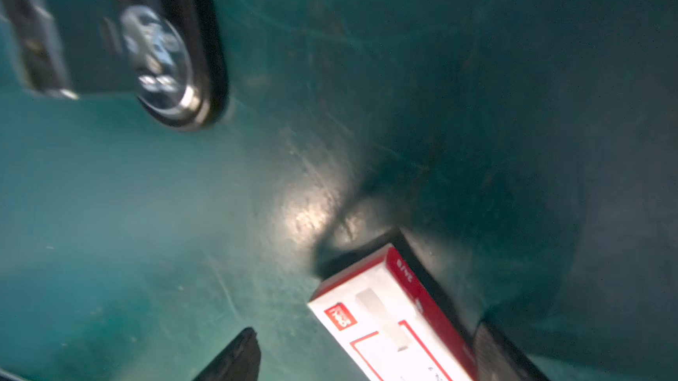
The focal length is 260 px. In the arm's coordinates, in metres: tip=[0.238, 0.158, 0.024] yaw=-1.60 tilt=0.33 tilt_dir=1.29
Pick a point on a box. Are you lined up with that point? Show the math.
Box: pixel (374, 307)
Spot straight below the gripper: (361, 333)
Offset right in the image: about 0.005 m
Offset up in the image: about 0.012 m
Image right, in the arm's axes = (cos(yaw), sin(yaw)) = (cos(-1.60), sin(-1.60)) = (-0.029, -1.000)
Image up, in the arm's axes = (-sin(yaw), cos(yaw)) = (1.000, -0.029)
Move = offset right * image right + offset up * image up = 0.005 * (-0.029, -1.000) + 0.012 * (1.000, -0.029) = (0.012, -0.005) m
New position = tip + move = (0.238, 0.158) + (0.012, -0.005) = (0.250, 0.153) m
Length of the move = sqrt(0.012^2 + (-0.005)^2) = 0.013 m
Lined up (within 0.02 m)? 0.013 < 0.02, so yes
